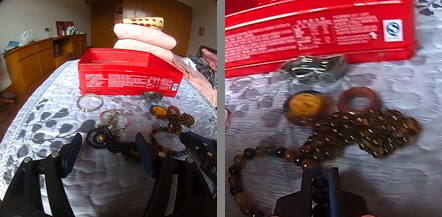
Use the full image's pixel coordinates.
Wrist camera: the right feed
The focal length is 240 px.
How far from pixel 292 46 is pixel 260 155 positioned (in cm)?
10.3

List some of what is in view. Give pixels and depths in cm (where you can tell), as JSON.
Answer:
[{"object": "yellow pendant", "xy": [306, 104], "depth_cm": 17.4}, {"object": "open red tin box", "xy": [304, 22], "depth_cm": 19.1}, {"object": "brown ring", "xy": [358, 98]}, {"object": "multicolour bead bracelet", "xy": [256, 183]}]

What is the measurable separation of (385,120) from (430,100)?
4.3 centimetres

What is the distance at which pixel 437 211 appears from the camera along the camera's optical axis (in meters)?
0.105

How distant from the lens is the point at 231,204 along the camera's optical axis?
0.419 feet

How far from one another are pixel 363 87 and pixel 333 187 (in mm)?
95

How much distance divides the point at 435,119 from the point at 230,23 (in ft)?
0.614

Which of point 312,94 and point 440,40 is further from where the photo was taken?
point 440,40

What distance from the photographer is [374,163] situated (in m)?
0.135

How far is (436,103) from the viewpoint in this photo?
6.30 inches

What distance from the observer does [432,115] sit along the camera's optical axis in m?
0.153

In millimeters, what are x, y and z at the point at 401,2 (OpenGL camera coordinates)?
(54, 83, -172)

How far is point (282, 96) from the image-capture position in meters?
0.198

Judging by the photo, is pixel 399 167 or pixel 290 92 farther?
pixel 290 92

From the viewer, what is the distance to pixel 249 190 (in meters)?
0.135

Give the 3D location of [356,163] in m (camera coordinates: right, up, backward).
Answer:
(0.013, -0.031, -0.137)

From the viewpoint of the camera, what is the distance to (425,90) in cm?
17.2

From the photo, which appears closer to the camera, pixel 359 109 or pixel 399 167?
pixel 399 167
